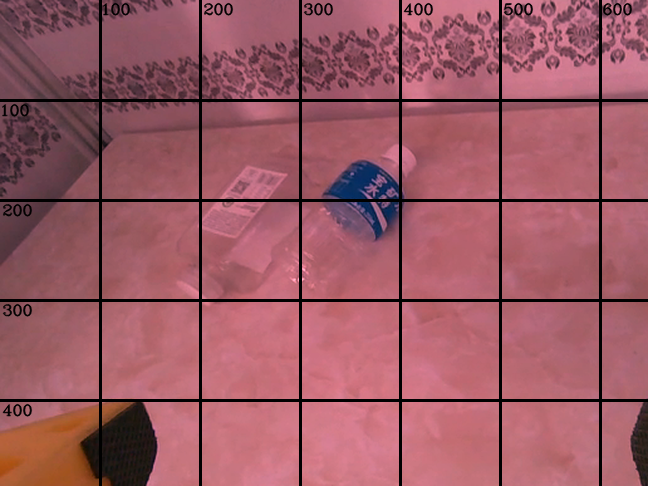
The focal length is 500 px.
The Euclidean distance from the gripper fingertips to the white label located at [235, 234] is 0.392 m.
